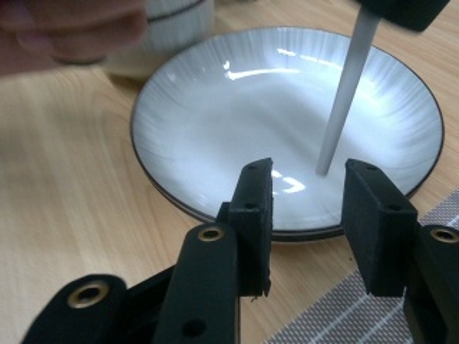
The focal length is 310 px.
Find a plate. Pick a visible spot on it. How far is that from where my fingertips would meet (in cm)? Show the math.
Where the fingertips would meet: pixel (302, 195), depth ≈ 11.2 cm
Plate: pixel (190, 113), depth ≈ 21.2 cm
Ahead = object depth − fingertip depth = 21.2 − 11.2 = 10.0 cm
Right of the fingertips ≈ -6.8 cm
Down from the fingertips ≈ -4.8 cm
Total distance = √(ahead² + right² + down²) = √(10.0² + (-6.8)² + (-4.8)²) = 13.0 cm
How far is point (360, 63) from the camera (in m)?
0.116
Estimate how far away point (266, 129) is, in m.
0.209
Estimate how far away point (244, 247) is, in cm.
7.5
